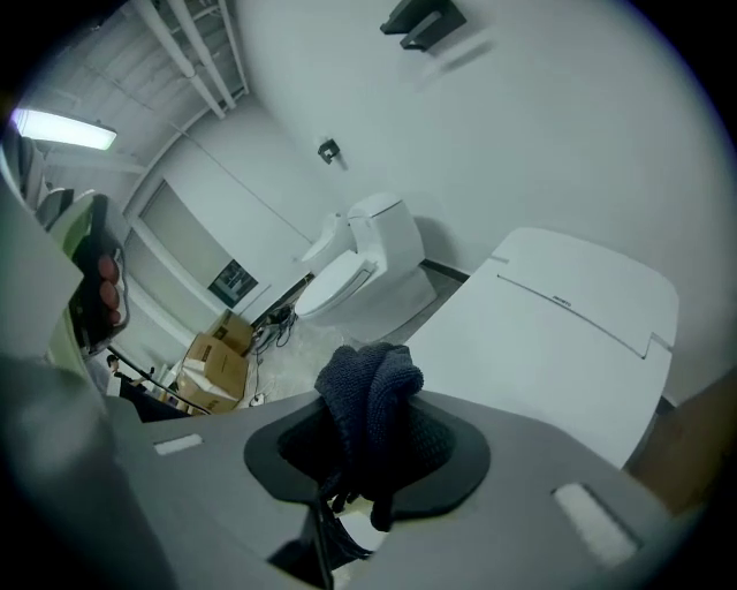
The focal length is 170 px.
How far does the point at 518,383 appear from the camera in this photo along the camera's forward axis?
18.0cm

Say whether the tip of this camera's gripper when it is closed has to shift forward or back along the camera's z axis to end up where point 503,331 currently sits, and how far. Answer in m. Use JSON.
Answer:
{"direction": "forward", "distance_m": 0.132}

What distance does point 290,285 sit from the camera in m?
2.511

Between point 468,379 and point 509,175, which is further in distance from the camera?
point 509,175

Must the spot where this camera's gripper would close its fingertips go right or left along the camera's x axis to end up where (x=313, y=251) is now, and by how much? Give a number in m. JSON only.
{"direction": "left", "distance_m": 0.549}

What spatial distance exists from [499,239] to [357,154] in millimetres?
970

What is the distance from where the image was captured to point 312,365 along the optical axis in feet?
3.956

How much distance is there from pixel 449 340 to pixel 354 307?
575 mm

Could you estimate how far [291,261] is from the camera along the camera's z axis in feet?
7.779

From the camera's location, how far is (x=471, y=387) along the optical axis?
21.8 centimetres

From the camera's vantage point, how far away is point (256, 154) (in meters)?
1.587

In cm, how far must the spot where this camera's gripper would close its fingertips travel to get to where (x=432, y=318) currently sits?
27.3

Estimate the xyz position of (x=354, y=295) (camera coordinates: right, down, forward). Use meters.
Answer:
(-0.065, -0.024, 0.776)

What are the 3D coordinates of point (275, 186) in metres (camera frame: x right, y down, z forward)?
(-1.202, -1.493, 1.859)

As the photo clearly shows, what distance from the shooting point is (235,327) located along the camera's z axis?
194.6cm

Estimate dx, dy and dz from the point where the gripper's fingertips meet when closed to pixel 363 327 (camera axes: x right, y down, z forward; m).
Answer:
(-0.022, 0.100, 0.871)

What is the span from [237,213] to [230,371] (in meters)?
1.954

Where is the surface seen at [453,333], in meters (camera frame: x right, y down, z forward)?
(0.153, 0.059, 0.293)

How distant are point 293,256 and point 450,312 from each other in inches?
97.26

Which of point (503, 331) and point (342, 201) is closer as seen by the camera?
point (503, 331)

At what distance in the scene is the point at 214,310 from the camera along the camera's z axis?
218.4 cm

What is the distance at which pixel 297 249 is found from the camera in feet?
7.623

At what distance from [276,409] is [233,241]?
109.81 inches

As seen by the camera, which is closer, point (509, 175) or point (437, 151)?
point (509, 175)

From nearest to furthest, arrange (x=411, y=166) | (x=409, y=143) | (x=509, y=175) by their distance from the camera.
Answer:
(x=509, y=175)
(x=409, y=143)
(x=411, y=166)

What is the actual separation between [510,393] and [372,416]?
227 millimetres

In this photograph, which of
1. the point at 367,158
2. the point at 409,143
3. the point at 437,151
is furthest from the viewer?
the point at 367,158
